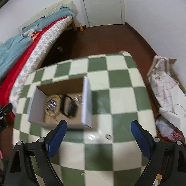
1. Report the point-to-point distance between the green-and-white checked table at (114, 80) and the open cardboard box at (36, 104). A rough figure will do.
11 inches.
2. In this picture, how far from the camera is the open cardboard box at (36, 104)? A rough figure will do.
10 inches.
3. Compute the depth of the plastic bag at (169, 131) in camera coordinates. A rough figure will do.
15 inches.
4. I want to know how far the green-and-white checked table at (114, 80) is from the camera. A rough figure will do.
11 inches.
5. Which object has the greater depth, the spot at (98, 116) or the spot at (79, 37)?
The spot at (79, 37).
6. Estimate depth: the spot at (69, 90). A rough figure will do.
11 inches.
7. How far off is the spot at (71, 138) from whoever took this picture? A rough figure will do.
9 inches.
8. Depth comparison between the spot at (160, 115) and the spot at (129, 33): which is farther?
The spot at (129, 33).
